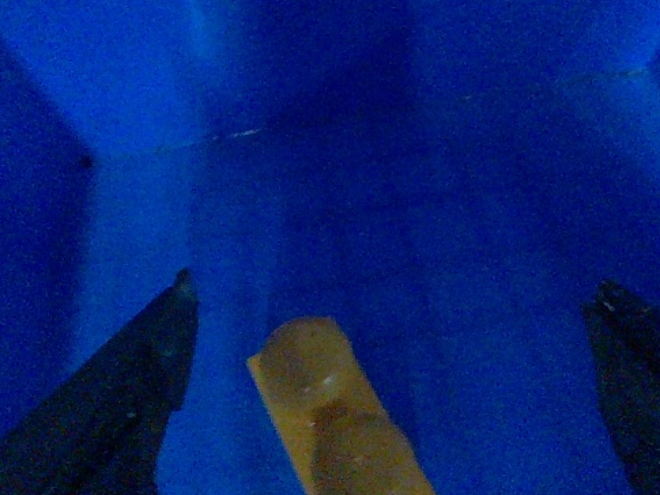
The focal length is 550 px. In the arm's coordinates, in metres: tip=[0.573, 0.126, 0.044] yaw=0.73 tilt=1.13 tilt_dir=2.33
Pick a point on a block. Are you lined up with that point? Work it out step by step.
Block: at (334, 419)
Spot straight below the gripper: (391, 399)
Offset right in the picture ≈ -0.016 m
Offset up in the picture ≈ -0.007 m
Picture right, in the arm's axes = (cos(yaw), sin(yaw)) = (cos(0.73), sin(0.73)) = (0.745, 0.667)
Picture up, in the arm's axes = (-sin(yaw), cos(yaw)) = (-0.667, 0.745)
Move = offset right * picture right + offset up * picture up = -0.016 * (0.745, 0.667) + (-0.007) * (-0.667, 0.745) = (-0.007, -0.016) m
Goal = tip + move = (0.573, 0.126) + (-0.007, -0.016) = (0.566, 0.110) m
Length of the move = sqrt((-0.007)^2 + (-0.016)^2) = 0.017 m
Lined up (within 0.02 m)? 0.017 < 0.02, so yes
